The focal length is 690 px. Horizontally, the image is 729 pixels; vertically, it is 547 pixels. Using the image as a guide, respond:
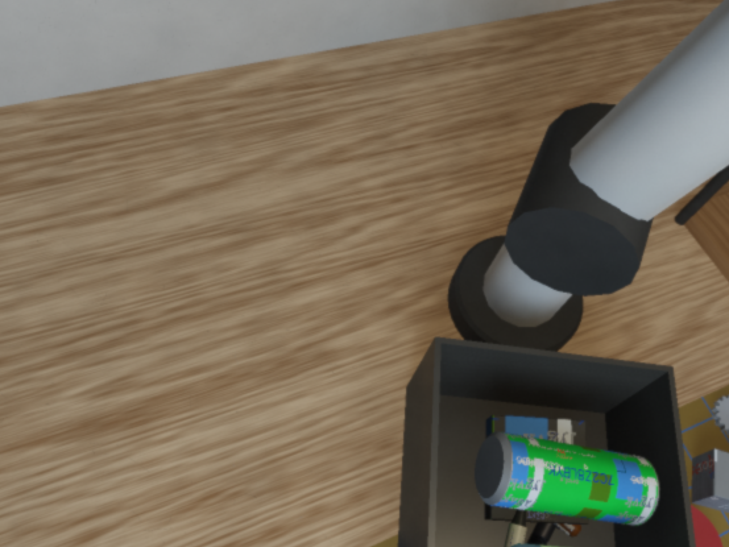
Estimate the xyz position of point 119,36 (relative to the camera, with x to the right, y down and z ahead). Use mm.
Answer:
(-237, -230, 703)

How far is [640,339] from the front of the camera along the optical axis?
27.45 inches

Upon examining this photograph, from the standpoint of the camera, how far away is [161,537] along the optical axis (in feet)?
1.81

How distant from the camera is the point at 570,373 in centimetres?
56.6

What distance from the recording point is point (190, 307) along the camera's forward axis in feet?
2.13

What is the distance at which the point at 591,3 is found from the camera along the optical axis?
93.0cm

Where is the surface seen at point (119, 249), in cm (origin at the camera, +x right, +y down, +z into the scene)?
(-22.9, -2.1, 66.6)

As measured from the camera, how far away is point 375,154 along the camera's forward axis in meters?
0.76

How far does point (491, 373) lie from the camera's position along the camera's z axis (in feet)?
1.90

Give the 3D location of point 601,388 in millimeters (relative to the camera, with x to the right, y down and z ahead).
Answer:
(208, 100, 590)

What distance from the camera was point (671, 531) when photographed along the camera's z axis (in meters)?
0.51

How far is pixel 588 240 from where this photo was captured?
19.00 inches
